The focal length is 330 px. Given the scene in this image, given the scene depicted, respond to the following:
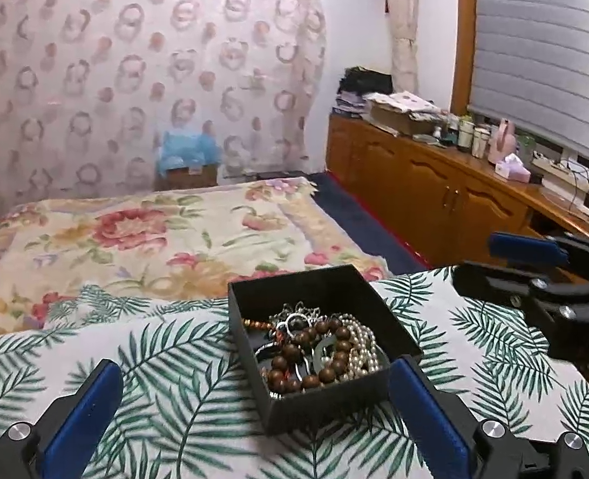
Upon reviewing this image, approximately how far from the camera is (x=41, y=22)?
116.3 centimetres

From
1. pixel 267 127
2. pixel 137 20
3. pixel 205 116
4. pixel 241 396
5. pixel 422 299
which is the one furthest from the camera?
pixel 267 127

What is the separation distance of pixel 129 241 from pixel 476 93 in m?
1.971

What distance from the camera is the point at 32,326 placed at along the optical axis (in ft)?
1.869

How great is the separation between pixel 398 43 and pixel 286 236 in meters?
1.649

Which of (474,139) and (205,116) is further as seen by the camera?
(205,116)

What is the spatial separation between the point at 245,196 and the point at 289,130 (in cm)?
100.2

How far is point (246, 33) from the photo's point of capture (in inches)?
68.96

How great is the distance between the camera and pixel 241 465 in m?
0.196

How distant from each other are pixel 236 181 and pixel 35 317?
66.24 inches

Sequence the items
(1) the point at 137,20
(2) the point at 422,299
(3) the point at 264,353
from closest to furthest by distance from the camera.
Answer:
(3) the point at 264,353 → (2) the point at 422,299 → (1) the point at 137,20

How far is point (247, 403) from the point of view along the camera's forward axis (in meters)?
0.244

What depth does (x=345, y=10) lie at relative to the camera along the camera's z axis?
74.40 inches

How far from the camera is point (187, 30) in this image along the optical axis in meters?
1.615

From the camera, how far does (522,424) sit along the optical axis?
0.230 meters

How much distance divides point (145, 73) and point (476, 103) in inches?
76.78

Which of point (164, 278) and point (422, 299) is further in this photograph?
point (164, 278)

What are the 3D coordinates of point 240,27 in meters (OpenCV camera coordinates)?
(-0.288, -1.313, 1.722)

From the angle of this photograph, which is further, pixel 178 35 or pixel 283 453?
pixel 178 35

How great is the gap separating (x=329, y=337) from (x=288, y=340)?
3.8 cm

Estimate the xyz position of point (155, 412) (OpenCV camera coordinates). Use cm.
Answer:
(-10.9, 13.8, 22.2)

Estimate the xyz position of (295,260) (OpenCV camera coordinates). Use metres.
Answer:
(0.002, 0.060, 0.950)

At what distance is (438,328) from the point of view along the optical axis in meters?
0.345
